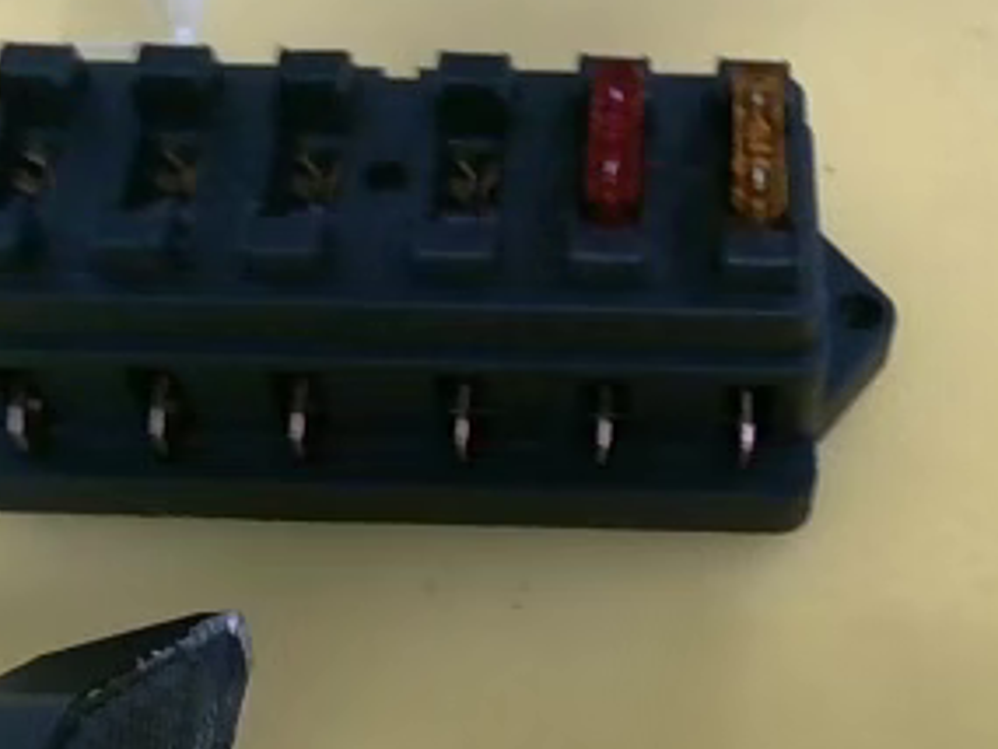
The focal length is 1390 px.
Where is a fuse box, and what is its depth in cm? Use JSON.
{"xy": [397, 292], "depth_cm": 13.5}
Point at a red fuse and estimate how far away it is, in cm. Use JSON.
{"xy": [614, 141], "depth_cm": 13.9}
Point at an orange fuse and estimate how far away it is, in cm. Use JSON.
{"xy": [754, 141], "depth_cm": 13.8}
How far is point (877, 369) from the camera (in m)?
0.160
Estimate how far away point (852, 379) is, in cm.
15.6
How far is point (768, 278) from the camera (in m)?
0.133
